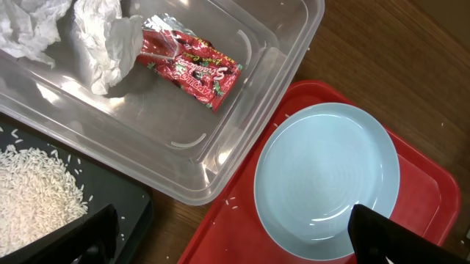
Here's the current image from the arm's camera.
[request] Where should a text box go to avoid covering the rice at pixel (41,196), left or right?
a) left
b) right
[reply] b) right
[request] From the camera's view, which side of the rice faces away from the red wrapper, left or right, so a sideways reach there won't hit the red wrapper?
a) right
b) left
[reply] b) left
